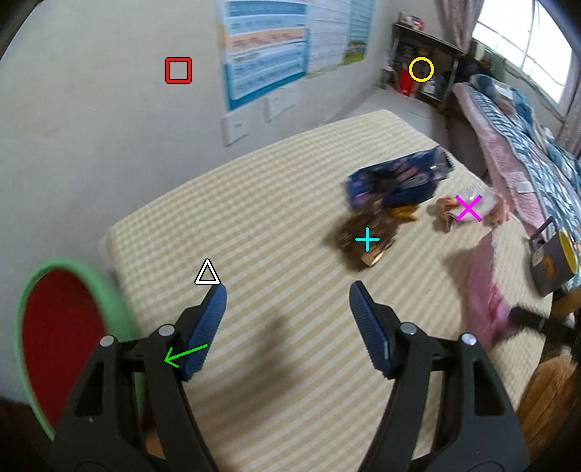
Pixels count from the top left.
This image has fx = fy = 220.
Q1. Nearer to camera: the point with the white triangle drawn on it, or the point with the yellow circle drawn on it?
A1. The point with the white triangle drawn on it

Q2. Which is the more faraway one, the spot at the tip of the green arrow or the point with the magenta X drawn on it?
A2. The point with the magenta X drawn on it

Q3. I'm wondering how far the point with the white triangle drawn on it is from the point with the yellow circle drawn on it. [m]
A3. Approx. 2.567 m

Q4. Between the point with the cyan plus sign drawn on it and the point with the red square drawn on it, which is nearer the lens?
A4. The point with the cyan plus sign drawn on it

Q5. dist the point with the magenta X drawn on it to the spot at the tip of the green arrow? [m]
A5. Approx. 0.316 m

